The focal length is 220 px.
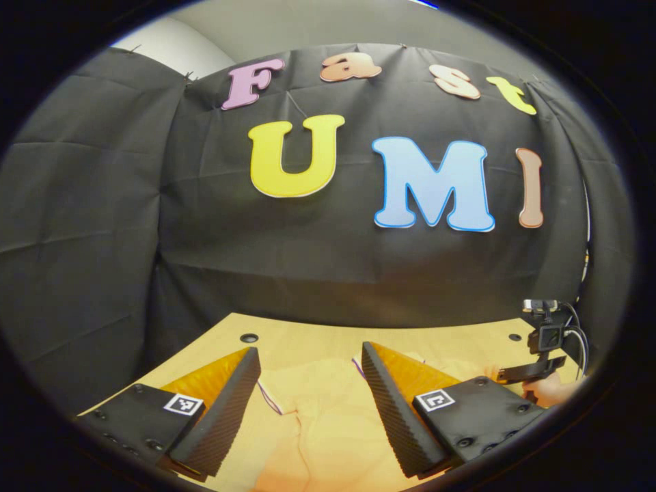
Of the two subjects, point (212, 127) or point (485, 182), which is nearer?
point (485, 182)

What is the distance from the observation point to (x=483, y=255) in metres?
0.603

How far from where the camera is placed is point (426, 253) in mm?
641

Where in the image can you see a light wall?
[309,27]

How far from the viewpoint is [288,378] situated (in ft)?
1.378

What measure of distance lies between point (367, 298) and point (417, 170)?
0.507m

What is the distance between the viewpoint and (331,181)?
0.703 meters

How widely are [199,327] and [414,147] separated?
1.199 meters

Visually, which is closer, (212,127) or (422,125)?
(422,125)

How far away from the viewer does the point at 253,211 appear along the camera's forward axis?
0.737m

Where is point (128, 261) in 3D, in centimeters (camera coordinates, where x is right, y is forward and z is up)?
(-85.7, 64.6, -6.8)

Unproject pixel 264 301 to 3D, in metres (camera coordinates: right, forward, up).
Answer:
(-0.229, 0.742, -0.229)

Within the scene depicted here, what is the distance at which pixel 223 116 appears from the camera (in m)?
0.769

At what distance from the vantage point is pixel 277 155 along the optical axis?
28.68 inches

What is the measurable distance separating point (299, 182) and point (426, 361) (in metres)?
0.747

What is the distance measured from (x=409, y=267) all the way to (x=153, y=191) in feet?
3.899

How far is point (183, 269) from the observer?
0.778m
